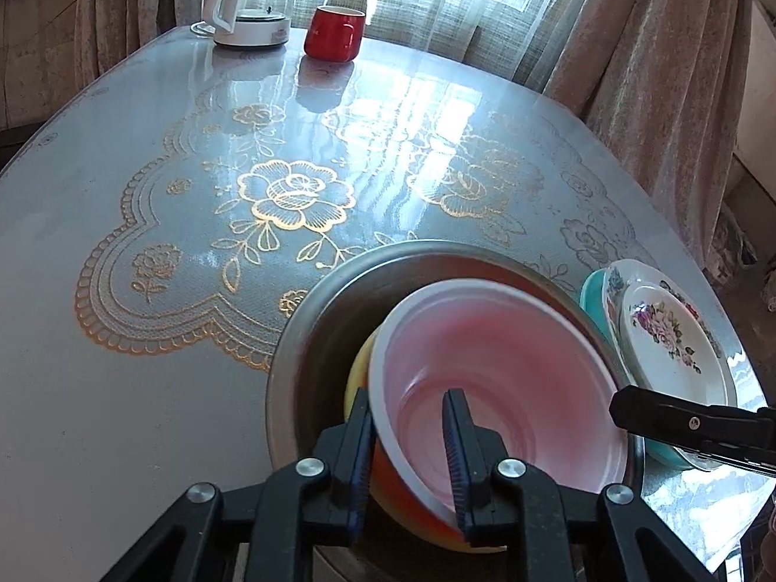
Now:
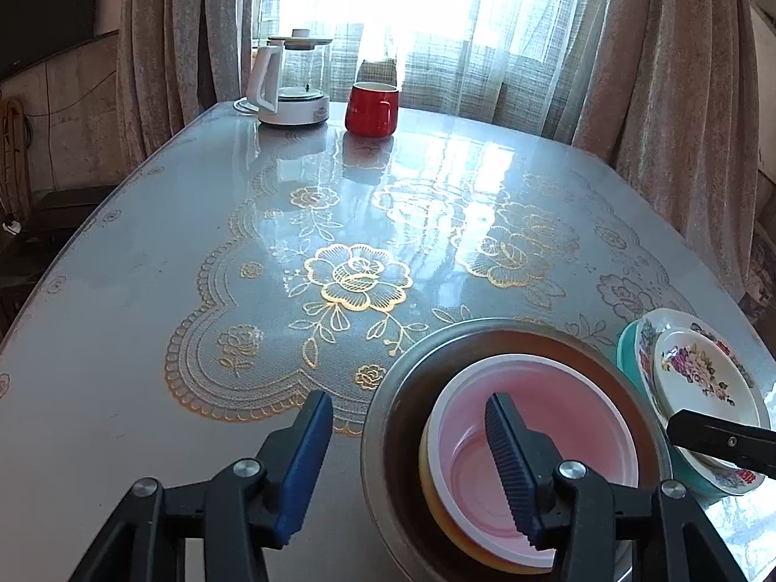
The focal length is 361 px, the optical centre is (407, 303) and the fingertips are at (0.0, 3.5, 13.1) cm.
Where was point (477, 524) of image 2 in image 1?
[428, 486]
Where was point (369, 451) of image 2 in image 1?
[277, 391]
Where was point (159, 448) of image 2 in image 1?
[59, 389]
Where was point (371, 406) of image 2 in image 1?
[285, 335]
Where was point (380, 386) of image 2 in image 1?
[298, 311]
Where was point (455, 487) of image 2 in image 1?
[403, 442]
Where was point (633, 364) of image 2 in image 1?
[599, 313]
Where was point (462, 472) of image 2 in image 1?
[410, 423]
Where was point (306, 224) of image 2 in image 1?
[246, 139]
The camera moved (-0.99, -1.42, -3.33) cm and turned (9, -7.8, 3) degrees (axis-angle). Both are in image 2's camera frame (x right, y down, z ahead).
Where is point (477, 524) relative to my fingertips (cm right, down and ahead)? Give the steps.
Same point in image 1: (428, 486)
Lens distortion: too large to triangulate
Depth by eye ≈ 16.9 cm
Right of the camera ≈ 3.9 cm
Down from the camera ≈ 12.2 cm
From the fingertips = (right, down, depth) − fingertips = (3.9, 12.2, 16.9) − (0.0, 3.5, 13.1) = (3.9, 8.7, 3.8) cm
Is that point where the fingertips would close? no
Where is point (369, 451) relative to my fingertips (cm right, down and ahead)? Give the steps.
Same point in image 1: (277, 391)
Lens distortion: too large to triangulate
Depth by eye ≈ 14.4 cm
Right of the camera ≈ -1.6 cm
Down from the camera ≈ 6.3 cm
From the fingertips = (right, down, depth) − fingertips = (-1.6, 6.3, 14.4) − (0.0, 3.5, 13.1) = (-1.6, 2.8, 1.3) cm
Is that point where the fingertips would close? no
